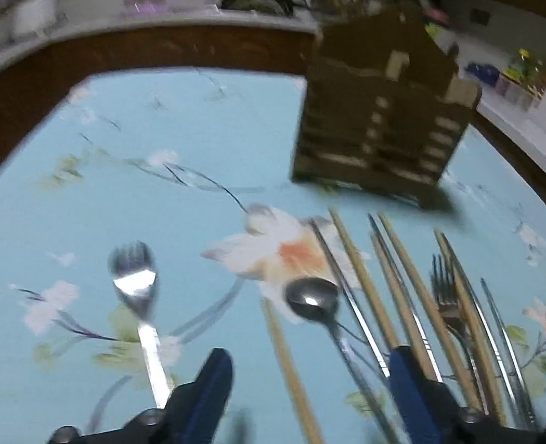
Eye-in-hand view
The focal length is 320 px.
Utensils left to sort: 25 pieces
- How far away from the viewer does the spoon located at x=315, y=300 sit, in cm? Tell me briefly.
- Maybe 19.7 cm.
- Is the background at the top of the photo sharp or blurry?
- The background is blurry.
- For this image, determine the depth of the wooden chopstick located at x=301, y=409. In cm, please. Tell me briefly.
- It's roughly 14.5 cm from the lens.
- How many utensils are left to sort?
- There are 25 pieces left to sort.
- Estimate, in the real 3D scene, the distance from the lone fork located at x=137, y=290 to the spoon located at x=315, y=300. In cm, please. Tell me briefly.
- Close to 11.3 cm.
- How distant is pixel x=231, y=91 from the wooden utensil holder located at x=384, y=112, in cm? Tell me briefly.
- About 28.9 cm, straight-line.
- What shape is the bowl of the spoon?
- The bowl of the spoon is a rounded oval.
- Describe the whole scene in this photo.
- Forks, a spoon and several thin wooden and metal sticks lie on a light blue surface with a floral pattern. A brown slotted container stands behind them, and dark gripper parts show along the bottom edge.
